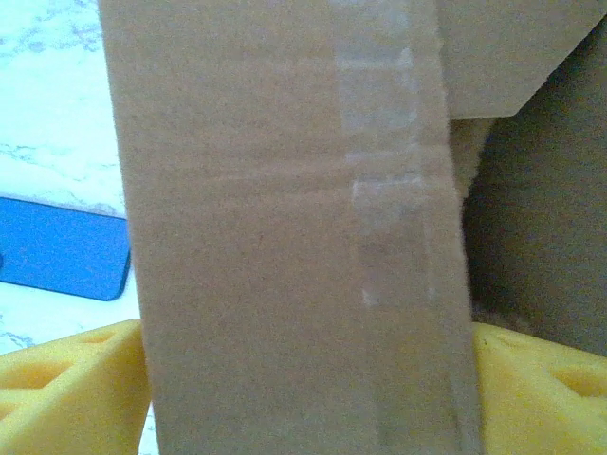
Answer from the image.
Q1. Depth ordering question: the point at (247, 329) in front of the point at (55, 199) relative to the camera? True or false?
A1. true

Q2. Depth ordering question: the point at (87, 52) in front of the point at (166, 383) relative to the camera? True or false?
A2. false

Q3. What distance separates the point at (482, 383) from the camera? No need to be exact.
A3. 8 centimetres

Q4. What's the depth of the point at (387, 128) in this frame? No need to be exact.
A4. 8 centimetres

